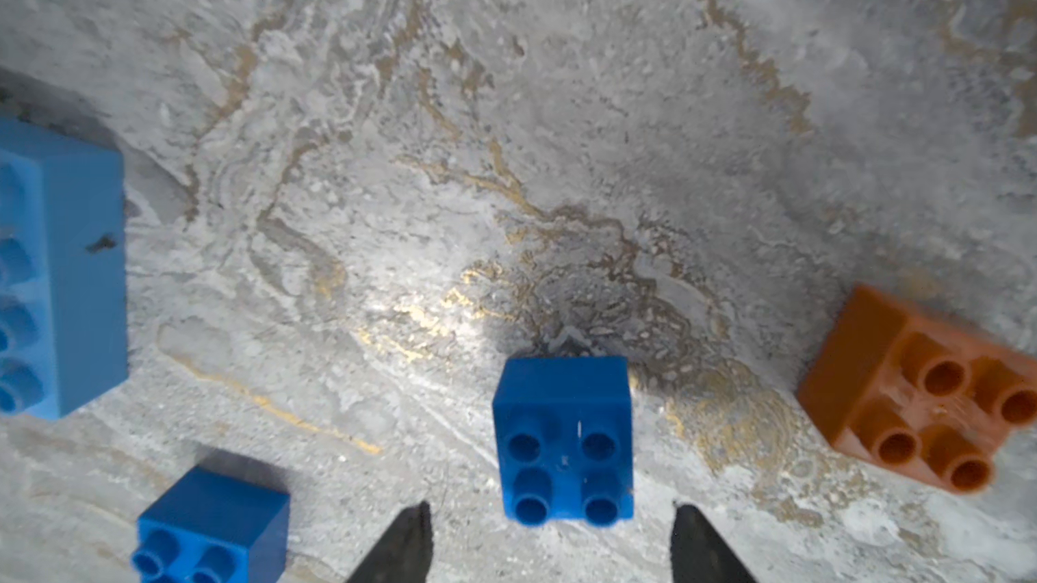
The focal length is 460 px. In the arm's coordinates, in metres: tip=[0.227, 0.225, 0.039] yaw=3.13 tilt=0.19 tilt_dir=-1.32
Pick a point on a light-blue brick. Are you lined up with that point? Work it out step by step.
Light-blue brick: pixel (15, 265)
Going straight down, the gripper lands at: (557, 503)
Offset right in the picture ≈ -0.124 m
Offset up in the picture ≈ 0.047 m
Picture right, in the arm's axes = (cos(yaw), sin(yaw)) = (cos(3.13), sin(3.13)) = (-1.000, 0.012)
Picture up, in the arm's axes = (-sin(yaw), cos(yaw)) = (-0.012, -1.000)
Move = offset right * picture right + offset up * picture up = -0.124 * (-1.000, 0.012) + 0.047 * (-0.012, -1.000) = (0.123, -0.048) m
Goal = tip + move = (0.227, 0.225) + (0.123, -0.048) = (0.350, 0.177) m
Length of the move = sqrt(0.123^2 + (-0.048)^2) = 0.132 m
Lined up (within 0.02 m)? 0.132 >= 0.02, so no
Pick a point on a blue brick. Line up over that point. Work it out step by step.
Blue brick: pixel (562, 441)
Going straight down, the gripper lands at: (557, 503)
Offset right in the picture ≈ 0.001 m
Offset up in the picture ≈ 0.014 m
Picture right, in the arm's axes = (cos(yaw), sin(yaw)) = (cos(3.13), sin(3.13)) = (-1.000, 0.012)
Picture up, in the arm's axes = (-sin(yaw), cos(yaw)) = (-0.012, -1.000)
Move = offset right * picture right + offset up * picture up = 0.001 * (-1.000, 0.012) + 0.014 * (-0.012, -1.000) = (-0.001, -0.014) m
Goal = tip + move = (0.227, 0.225) + (-0.001, -0.014) = (0.226, 0.211) m
Length of the move = sqrt((-0.001)^2 + (-0.014)^2) = 0.014 m
Lined up already (within 0.02 m)? 0.014 < 0.02, so yes
